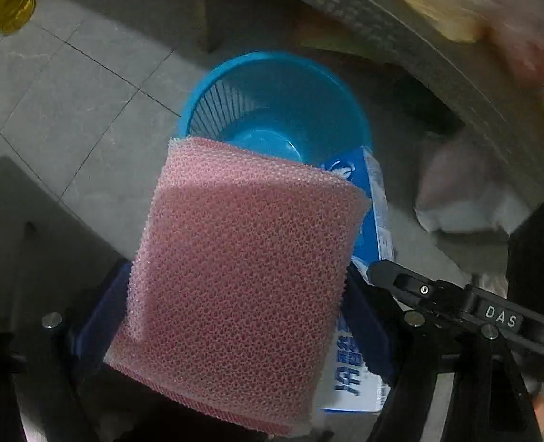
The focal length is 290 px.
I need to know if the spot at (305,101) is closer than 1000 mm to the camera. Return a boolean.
true
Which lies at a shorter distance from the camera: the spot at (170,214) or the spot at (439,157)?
the spot at (170,214)
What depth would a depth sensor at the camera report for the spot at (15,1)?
411 mm
